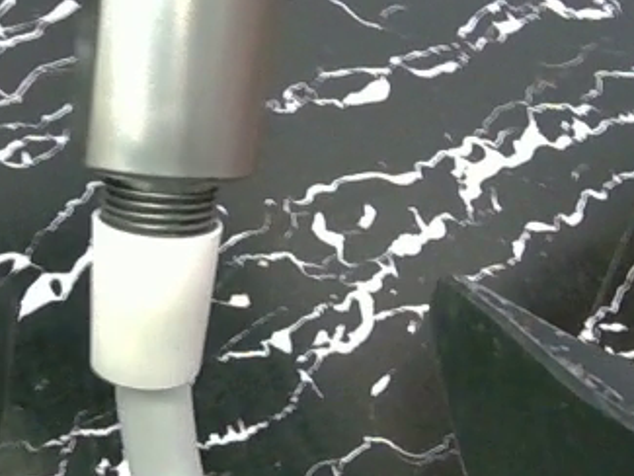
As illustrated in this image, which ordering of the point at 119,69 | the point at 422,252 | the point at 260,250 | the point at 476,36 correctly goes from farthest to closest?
the point at 476,36
the point at 422,252
the point at 260,250
the point at 119,69

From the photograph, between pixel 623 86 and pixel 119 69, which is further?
pixel 623 86

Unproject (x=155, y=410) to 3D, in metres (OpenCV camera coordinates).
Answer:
(-0.029, 0.031, 0.137)

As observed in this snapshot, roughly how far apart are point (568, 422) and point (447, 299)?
2.00 inches

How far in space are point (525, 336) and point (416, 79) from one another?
0.265 meters

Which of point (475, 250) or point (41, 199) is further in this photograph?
point (475, 250)

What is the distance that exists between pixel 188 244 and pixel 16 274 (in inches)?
6.08

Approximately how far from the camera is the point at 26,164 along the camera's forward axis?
0.274 metres

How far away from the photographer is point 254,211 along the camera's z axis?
0.299 meters

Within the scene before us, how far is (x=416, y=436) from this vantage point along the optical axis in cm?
28.2

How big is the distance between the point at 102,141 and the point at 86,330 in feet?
0.500

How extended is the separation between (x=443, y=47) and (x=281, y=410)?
0.658ft

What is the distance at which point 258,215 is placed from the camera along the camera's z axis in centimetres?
29.9

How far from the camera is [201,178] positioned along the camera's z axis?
12.0 centimetres

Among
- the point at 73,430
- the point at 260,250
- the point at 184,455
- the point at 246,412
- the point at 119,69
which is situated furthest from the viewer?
the point at 260,250

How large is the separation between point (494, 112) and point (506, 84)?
0.068 ft

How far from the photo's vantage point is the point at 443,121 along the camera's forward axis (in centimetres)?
35.4

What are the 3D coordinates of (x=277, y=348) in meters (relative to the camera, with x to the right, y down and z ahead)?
(-0.014, 0.039, 0.278)

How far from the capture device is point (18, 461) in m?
0.231

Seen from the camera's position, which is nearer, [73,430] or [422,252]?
[73,430]

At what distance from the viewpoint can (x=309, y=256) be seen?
0.981 ft

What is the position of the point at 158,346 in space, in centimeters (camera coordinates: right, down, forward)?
(-2.7, 1.8, 12.9)

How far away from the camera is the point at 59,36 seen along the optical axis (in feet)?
0.995
